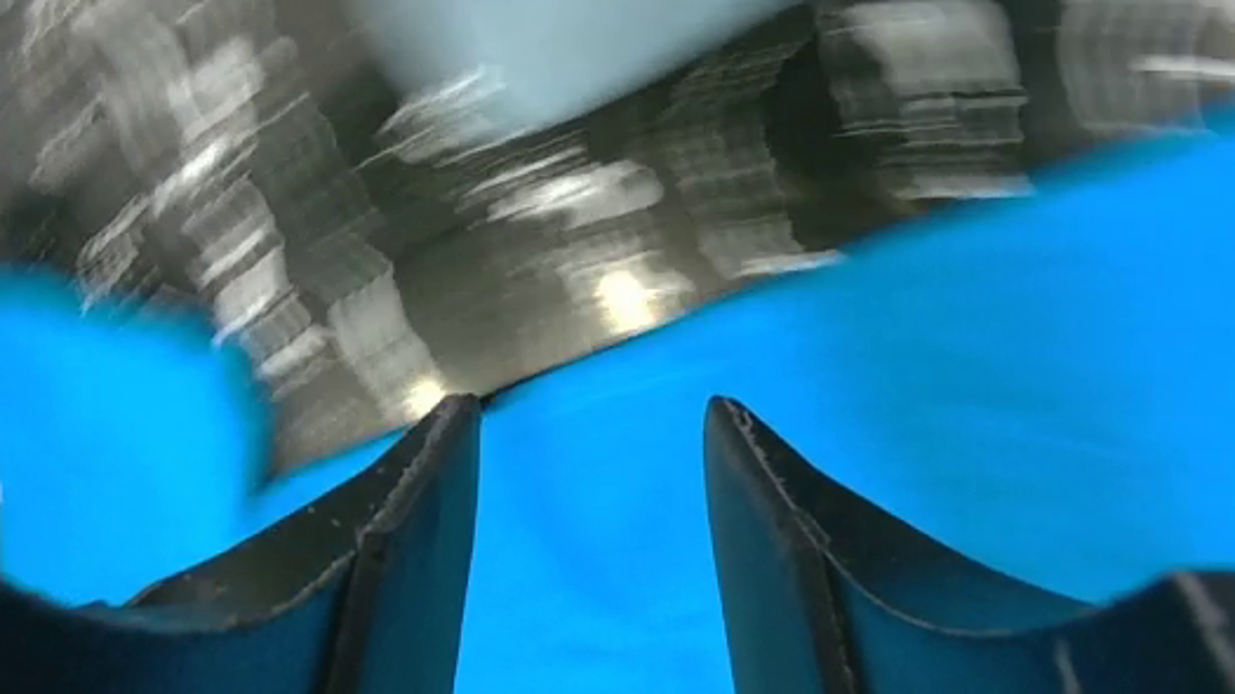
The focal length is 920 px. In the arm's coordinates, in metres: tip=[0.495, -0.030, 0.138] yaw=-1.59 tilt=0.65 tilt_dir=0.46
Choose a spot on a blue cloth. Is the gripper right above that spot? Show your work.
Blue cloth: pixel (1085, 377)
Going straight down, the gripper lands at: (740, 240)
Error right in the picture ≈ 0.093 m
Error up in the picture ≈ -0.030 m
Picture right, in the arm's axes = (cos(yaw), sin(yaw)) = (cos(-1.59), sin(-1.59)) = (-0.019, -1.000)
Picture up, in the arm's axes = (-sin(yaw), cos(yaw)) = (1.000, -0.019)
Move = error right × picture right + error up × picture up = 0.093 × (-0.019, -1.000) + (-0.030) × (1.000, -0.019) = (-0.032, -0.092) m
Goal = tip + move = (0.495, -0.030) + (-0.032, -0.092) = (0.463, -0.122) m
Distance to move = √((-0.032)² + (-0.092)²) = 0.097 m
Lined up (within 0.02 m)? 0.097 ≥ 0.02, so no
